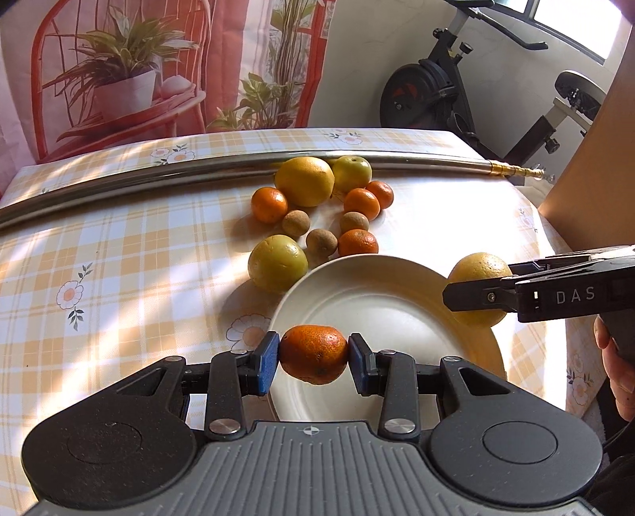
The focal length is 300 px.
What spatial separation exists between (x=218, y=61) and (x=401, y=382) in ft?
2.55

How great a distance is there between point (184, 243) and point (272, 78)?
729mm

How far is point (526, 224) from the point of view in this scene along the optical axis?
0.40 m

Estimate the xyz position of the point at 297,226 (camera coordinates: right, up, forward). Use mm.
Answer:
(-14, 39, 276)

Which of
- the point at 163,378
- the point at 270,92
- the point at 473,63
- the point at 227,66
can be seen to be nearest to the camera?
the point at 163,378

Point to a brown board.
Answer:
(587, 158)

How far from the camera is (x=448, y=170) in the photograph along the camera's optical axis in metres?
0.43

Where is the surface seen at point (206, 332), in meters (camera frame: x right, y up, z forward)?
(-0.080, -0.049, 0.214)

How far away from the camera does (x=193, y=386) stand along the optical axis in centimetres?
9.1

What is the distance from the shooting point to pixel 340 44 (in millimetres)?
1100

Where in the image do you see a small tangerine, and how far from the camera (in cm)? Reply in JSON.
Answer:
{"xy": [314, 353], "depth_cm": 13.4}

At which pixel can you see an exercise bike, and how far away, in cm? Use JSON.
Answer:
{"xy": [444, 87], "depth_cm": 94.8}

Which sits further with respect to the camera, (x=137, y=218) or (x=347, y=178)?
(x=347, y=178)

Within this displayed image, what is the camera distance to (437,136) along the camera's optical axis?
22.13 inches

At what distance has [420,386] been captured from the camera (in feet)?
0.31

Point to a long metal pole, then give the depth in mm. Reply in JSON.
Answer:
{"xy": [198, 169], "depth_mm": 302}

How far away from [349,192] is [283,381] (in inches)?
8.13

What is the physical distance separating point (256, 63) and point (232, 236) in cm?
66.8

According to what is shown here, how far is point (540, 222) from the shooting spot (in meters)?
0.42

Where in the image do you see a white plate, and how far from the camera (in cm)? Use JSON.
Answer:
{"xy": [380, 301], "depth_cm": 25.2}

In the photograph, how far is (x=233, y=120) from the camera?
0.76 m

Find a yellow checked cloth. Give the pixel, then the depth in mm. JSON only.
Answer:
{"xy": [118, 258], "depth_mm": 238}

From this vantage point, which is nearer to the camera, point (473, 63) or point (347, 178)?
point (347, 178)
